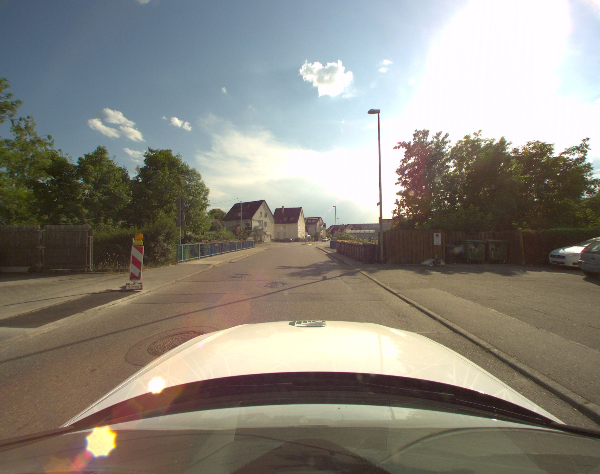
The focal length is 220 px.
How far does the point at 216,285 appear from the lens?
7536mm

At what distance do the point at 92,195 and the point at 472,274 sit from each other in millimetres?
22855

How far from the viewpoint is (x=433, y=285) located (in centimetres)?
681

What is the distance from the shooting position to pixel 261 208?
63912 millimetres

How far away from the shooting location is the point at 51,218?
15.8 meters

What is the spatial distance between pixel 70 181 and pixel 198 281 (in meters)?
14.6

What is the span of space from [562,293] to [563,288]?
0.93m

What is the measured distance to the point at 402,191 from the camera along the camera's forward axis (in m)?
26.6

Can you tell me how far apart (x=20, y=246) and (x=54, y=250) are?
135 cm

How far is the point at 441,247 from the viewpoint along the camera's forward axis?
38.5ft

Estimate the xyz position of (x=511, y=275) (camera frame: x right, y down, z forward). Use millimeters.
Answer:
(8072, 1536, 8746)

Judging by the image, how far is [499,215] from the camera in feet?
57.2

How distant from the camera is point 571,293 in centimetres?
614

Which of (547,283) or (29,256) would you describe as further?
(29,256)

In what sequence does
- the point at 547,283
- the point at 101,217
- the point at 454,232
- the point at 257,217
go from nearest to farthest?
the point at 547,283, the point at 454,232, the point at 101,217, the point at 257,217

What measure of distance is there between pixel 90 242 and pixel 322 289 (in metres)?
9.90

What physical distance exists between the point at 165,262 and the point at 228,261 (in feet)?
10.9

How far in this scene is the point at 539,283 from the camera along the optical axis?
23.9 ft

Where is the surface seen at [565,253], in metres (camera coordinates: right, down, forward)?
(11.15, 0.74, 9.59)

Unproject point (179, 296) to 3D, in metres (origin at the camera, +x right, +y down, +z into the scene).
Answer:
(-3.52, 1.70, 6.33)

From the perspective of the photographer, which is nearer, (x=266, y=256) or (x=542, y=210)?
(x=266, y=256)

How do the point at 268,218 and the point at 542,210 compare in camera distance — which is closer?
the point at 542,210

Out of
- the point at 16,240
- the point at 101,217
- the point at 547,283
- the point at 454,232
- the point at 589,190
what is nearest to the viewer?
the point at 547,283
